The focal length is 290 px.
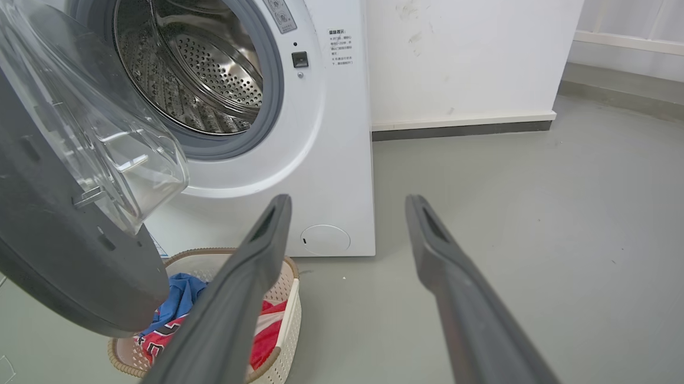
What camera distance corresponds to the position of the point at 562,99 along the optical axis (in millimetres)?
1248

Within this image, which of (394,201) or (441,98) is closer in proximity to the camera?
(394,201)

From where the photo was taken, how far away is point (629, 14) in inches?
45.64

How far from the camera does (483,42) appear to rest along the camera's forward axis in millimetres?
909

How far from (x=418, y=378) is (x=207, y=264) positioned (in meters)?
0.47

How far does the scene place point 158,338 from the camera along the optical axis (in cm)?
46.4

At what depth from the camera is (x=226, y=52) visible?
30.76 inches

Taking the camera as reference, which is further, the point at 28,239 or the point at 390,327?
the point at 390,327

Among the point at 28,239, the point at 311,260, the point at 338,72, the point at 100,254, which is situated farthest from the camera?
the point at 311,260

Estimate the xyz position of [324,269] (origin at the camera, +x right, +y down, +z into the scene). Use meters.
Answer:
(-0.045, 0.190, 0.719)

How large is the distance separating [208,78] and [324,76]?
55.3 cm

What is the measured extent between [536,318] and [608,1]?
141.7 cm

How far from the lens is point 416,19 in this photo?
878mm

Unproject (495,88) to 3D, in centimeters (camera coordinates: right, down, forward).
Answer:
(53.0, -36.2, 100.1)

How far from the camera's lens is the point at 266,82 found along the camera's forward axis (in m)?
0.45

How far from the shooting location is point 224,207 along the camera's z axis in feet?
2.02

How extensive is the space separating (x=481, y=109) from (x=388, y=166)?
1.335ft

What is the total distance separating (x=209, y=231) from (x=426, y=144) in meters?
0.81

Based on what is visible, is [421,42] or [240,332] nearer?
[240,332]

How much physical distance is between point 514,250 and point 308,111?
1.939ft

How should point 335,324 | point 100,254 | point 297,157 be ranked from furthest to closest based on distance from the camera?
point 335,324, point 297,157, point 100,254

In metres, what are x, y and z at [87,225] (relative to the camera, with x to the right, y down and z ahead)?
(-0.185, 0.025, 0.207)

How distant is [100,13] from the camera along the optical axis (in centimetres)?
43.9
